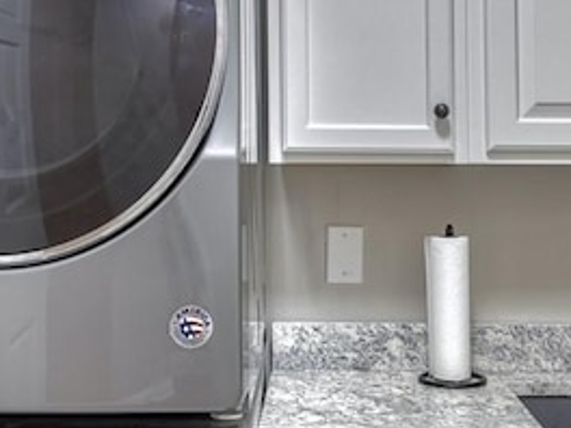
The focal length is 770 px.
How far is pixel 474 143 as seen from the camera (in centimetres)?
155

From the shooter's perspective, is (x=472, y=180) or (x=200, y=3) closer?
(x=200, y=3)

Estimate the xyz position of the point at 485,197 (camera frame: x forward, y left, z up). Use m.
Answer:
(1.81, -0.47, 0.04)

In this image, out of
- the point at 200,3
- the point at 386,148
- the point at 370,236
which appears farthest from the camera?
the point at 370,236

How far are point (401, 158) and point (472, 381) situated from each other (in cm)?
50

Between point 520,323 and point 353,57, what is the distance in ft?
2.42

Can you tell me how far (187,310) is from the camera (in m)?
1.10

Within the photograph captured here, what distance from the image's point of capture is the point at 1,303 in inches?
43.6

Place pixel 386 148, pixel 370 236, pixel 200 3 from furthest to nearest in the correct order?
pixel 370 236, pixel 386 148, pixel 200 3

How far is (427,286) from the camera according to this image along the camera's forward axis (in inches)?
66.2

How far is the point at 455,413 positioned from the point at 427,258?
14.7 inches

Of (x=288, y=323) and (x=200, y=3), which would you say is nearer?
(x=200, y=3)

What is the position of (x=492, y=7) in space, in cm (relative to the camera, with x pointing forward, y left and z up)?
(153, -41, 40)

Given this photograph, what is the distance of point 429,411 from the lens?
4.64 feet

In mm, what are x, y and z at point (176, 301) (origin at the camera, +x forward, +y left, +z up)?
(1098, 155, -126)

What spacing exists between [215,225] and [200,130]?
137 millimetres

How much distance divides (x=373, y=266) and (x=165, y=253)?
2.64ft

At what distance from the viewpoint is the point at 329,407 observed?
1.44 m

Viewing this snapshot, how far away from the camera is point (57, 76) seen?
1093 millimetres

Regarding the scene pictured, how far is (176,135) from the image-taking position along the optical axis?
3.61 feet

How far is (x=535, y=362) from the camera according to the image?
5.76 feet

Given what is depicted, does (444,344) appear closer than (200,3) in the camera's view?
No

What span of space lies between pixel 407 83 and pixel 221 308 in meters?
0.68
